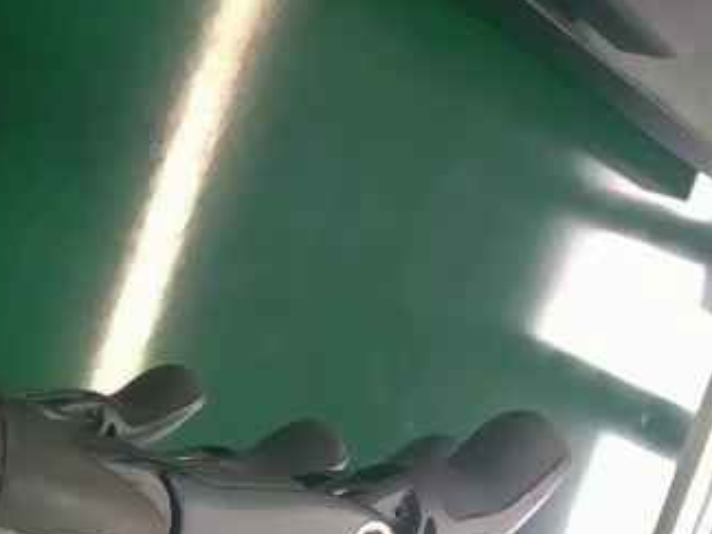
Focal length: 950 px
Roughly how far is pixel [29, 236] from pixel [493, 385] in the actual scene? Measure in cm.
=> Between pixel [29, 236] and pixel [493, 385], the distance is 24.9 cm.
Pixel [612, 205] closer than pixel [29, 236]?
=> no
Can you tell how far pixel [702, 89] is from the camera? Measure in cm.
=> From the viewpoint of this photo, pixel [702, 89] is 38.5 cm away.
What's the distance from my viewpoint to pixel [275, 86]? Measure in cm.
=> The distance between the camera and pixel [275, 86] comes out to 28.4 cm.
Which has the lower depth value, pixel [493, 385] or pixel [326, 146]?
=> Looking at pixel [493, 385] and pixel [326, 146], what sits nearer the lens is pixel [326, 146].
